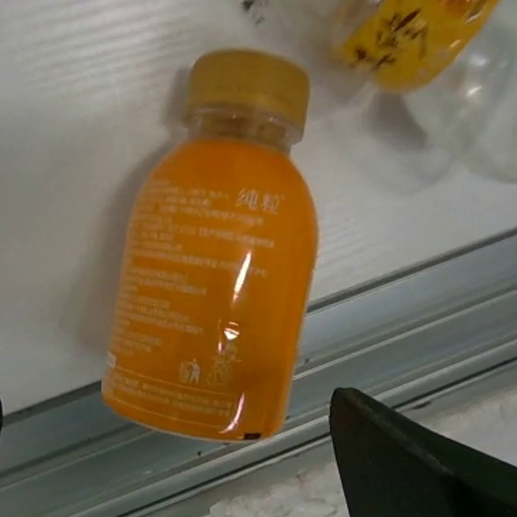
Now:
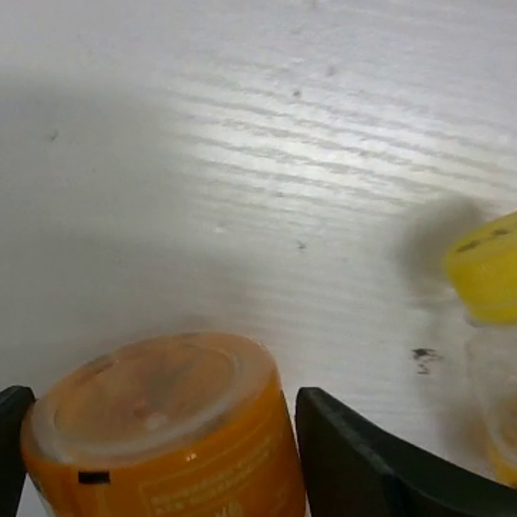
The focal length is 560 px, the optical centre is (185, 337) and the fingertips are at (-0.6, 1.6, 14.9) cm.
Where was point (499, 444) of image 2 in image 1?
[338, 35]
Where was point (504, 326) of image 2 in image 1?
out of view
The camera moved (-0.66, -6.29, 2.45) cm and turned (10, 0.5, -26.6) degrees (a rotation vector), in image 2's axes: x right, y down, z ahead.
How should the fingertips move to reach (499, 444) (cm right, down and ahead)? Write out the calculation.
In image 1: (338, 35)
Lens distortion: small
Corrected for the turn = (338, 35) rotated by (-10, -0.5, 26.6) degrees = (414, 239)
Parallax in y = 239 - 444 = -205 px
Pixels from centre = 239 - 337 = -98 px
Depth = (focal length * move down - pixels from centre * move ahead) / parallax = (560 * (-6.29) - (-98) * 2.45) / (-205) = (-3522.4 - (-240.1)) / (-205) = -3282.3 / (-205) = 16.0 cm
Right of the camera = (x - centre x) * depth / focal length = (499 - 185) * 16.0 / 560 = 9.0 cm
Down from the camera = (y - centre y) * depth / focal length = (444 - 337) * 16.0 / 560 = 3.1 cm
From the fingertips = (right, down, depth) - fingertips = (9.0, 3.1, 16.0) - (-0.6, 1.6, 14.9) = (9.6, 1.5, 1.1) cm
Is that point where the fingertips would close? no
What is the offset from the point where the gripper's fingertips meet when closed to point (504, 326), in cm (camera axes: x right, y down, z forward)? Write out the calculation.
In image 1: out of view, so can't triangulate
Depth ~ 14.4 cm
Right of the camera = (x - centre x) * depth / focal length = (504 - 185) * 14.4 / 560 = 8.2 cm
Down from the camera = (y - centre y) * depth / focal length = (326 - 337) * 14.4 / 560 = -0.3 cm
From the fingertips = (right, down, depth) - fingertips = (8.2, -0.3, 14.4) - (-0.6, 1.6, 14.9) = (8.8, -1.9, -0.5) cm
Is that point where the fingertips would close? no
